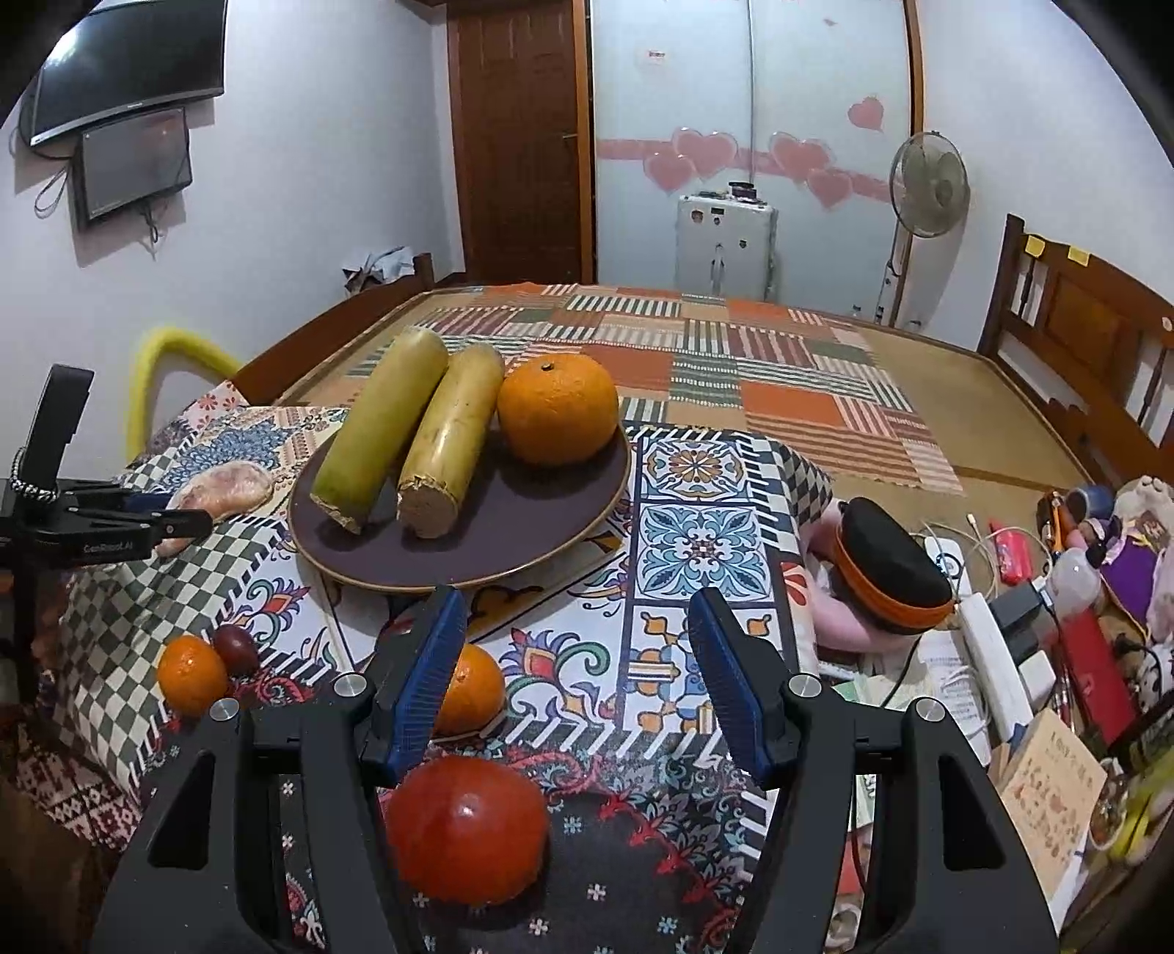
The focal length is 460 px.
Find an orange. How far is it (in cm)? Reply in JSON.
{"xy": [556, 402], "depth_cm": 22.1}
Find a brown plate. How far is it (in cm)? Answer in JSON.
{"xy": [519, 514], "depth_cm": 22.7}
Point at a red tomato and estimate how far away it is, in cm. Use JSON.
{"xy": [467, 823], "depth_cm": 8.9}
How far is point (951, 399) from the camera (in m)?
0.744
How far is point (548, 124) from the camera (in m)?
1.966
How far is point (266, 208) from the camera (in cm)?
113.3
